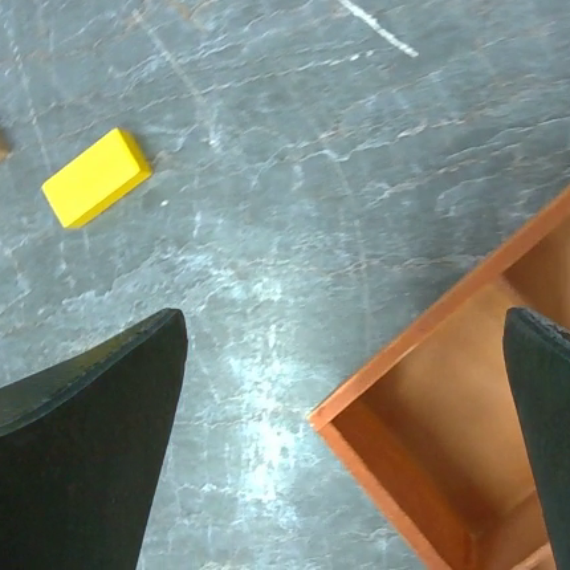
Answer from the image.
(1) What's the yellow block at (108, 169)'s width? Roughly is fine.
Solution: 28 mm
